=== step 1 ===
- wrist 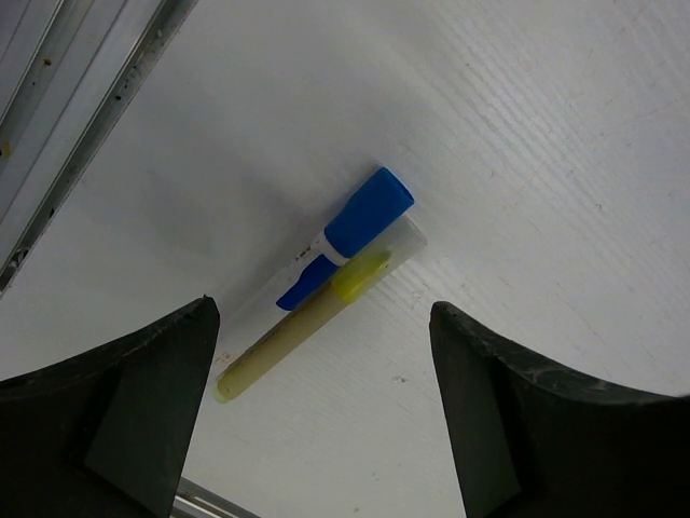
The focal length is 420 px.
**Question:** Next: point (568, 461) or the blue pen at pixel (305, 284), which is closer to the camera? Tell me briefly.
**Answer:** Should be point (568, 461).

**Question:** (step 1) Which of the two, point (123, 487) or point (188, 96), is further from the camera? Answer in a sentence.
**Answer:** Point (188, 96) sits farther back.

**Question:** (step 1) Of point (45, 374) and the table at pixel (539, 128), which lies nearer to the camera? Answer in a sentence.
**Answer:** Point (45, 374) is nearer the lens.

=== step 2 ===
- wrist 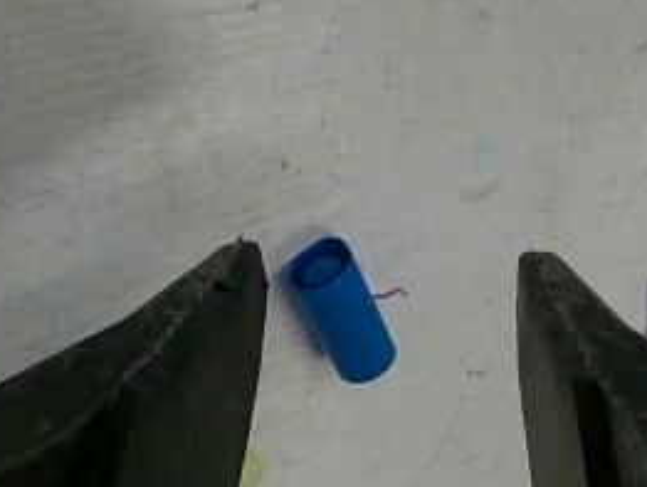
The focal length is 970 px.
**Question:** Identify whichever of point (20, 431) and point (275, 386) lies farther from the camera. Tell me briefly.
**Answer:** Point (275, 386).

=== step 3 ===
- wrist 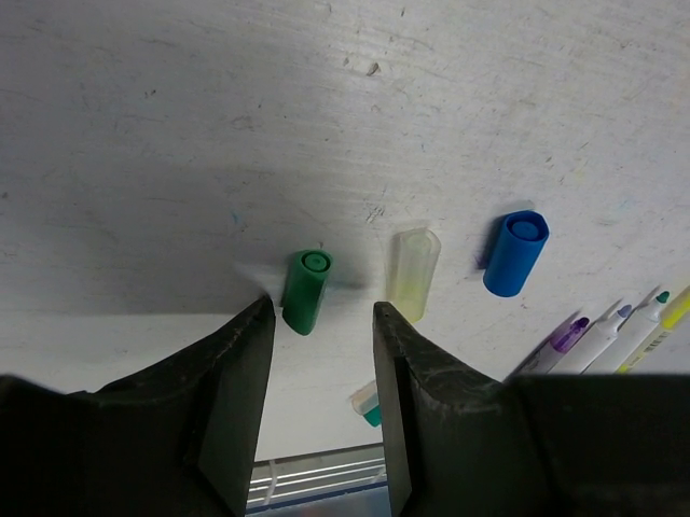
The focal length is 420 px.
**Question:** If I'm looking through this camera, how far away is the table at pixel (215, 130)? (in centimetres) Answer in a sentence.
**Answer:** I'd say 9.6 centimeters.

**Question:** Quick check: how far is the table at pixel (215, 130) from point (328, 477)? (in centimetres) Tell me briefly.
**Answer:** About 32.3 centimeters.

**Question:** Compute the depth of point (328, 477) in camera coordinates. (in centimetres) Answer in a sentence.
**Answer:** It's about 34.4 centimeters away.

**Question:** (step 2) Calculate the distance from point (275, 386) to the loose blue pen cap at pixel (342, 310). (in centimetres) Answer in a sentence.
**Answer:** My estimate is 2.9 centimeters.

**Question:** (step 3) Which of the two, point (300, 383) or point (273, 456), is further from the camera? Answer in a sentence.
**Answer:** Point (273, 456) lies farther out.

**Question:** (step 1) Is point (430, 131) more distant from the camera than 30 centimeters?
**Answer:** no

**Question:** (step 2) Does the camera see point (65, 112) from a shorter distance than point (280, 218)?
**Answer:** yes

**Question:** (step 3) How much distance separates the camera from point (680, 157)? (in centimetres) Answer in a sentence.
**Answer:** It's 14.8 centimeters away.

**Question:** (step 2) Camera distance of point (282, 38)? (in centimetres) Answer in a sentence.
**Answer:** That's 19.1 centimeters.

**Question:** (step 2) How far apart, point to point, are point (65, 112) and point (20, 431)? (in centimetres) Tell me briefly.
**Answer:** 10.2 centimeters or so.

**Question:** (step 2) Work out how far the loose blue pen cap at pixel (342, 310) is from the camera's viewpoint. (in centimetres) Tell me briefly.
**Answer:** Approximately 21.0 centimeters.

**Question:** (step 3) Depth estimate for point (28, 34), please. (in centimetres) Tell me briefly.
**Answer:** Depth: 7.4 centimeters.

